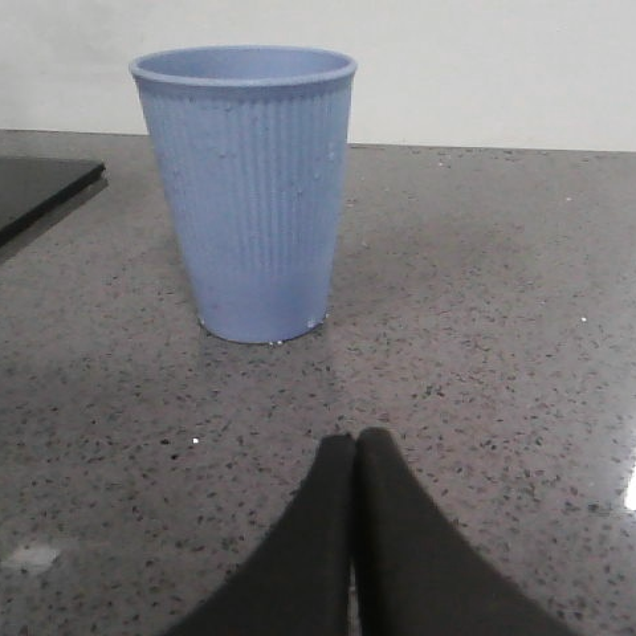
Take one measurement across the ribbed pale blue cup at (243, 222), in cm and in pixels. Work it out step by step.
Actual size ≈ 12.6 cm
Endpoints: (243, 47), (243, 342)
Apparent size = 342 - 47 = 295 px
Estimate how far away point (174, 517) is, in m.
0.19
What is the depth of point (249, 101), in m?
0.21
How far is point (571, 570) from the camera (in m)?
0.17
